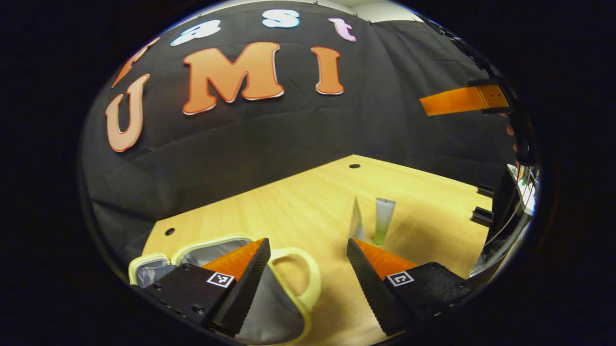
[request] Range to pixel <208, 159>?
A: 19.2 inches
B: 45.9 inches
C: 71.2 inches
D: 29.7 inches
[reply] A
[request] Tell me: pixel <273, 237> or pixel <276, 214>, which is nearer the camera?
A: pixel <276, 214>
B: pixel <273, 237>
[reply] B
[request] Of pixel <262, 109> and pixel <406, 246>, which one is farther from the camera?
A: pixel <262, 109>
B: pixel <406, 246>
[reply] A
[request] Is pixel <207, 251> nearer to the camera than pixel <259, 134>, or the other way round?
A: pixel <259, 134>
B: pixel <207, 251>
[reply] B
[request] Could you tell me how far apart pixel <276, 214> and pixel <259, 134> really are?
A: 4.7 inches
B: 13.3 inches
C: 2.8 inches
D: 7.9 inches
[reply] B
